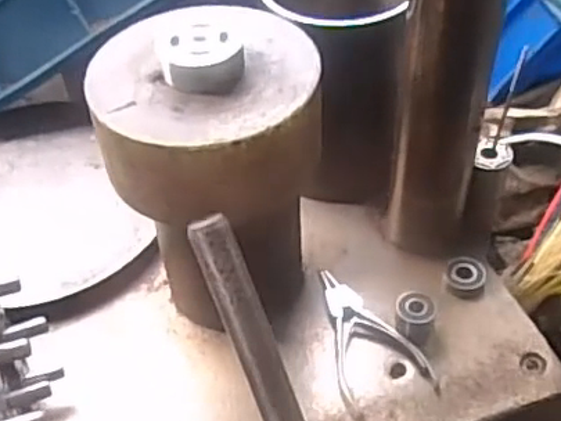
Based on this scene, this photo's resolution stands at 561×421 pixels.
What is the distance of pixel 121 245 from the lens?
26.16 inches

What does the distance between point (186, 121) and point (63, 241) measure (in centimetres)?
25.3

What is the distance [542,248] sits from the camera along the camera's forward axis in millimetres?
719

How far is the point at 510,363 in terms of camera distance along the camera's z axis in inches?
23.27

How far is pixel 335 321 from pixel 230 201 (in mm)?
186

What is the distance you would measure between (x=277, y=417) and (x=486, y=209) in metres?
0.337

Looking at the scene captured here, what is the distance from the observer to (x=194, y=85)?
0.486 m

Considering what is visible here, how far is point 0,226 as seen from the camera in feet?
2.250

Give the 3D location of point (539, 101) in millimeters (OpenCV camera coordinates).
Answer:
(291, -120, 894)

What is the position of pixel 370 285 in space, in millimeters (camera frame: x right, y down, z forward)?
(76, 65, 650)

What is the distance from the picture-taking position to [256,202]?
0.494 metres

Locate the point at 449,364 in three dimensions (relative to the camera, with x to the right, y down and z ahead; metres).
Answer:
(0.130, 0.120, 0.592)

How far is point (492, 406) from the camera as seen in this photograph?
564 millimetres

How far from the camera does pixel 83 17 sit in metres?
0.740

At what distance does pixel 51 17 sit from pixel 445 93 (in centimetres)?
38.6

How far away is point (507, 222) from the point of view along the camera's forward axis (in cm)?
83.8

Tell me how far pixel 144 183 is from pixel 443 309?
11.03 inches

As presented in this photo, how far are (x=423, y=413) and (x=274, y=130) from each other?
0.245 metres
